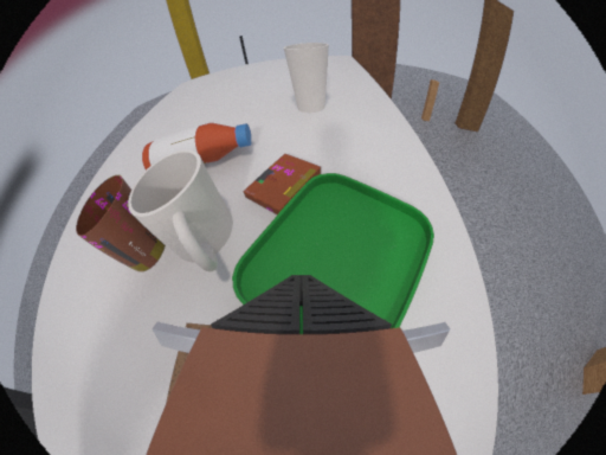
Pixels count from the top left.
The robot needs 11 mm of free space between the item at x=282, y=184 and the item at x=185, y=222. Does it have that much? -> Yes.
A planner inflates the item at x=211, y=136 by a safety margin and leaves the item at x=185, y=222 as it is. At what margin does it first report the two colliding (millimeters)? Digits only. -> 59
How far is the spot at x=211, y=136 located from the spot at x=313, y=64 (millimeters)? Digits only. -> 175
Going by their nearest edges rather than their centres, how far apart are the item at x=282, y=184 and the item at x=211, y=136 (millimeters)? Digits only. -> 46
